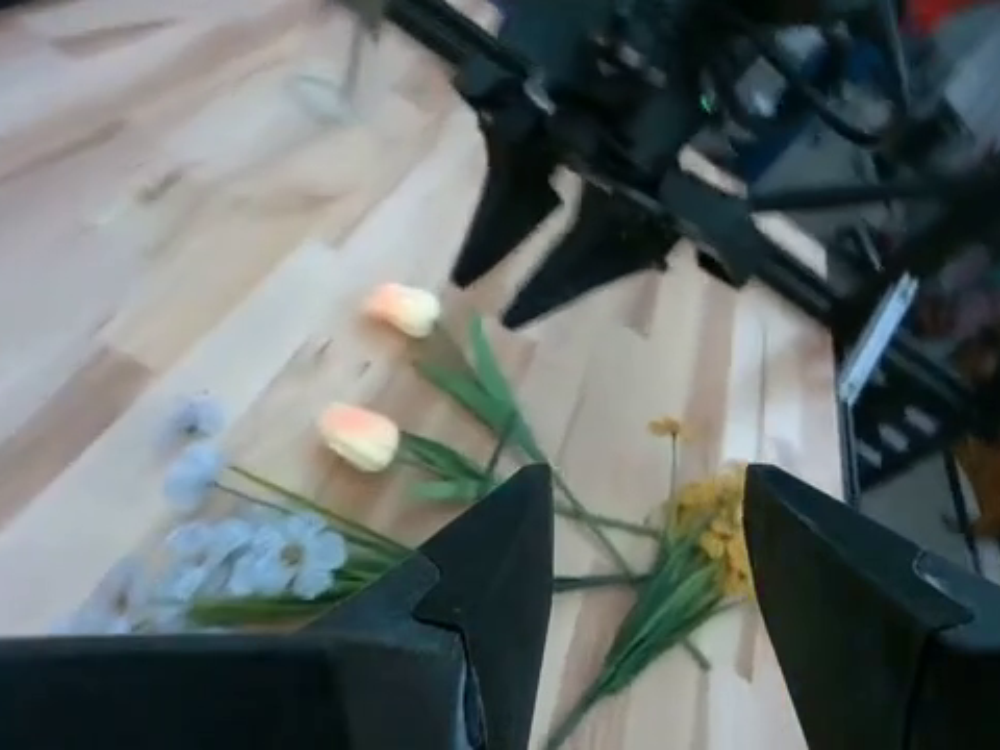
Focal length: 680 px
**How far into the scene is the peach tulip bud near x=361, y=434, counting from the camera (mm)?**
363

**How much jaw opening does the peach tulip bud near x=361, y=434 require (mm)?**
41

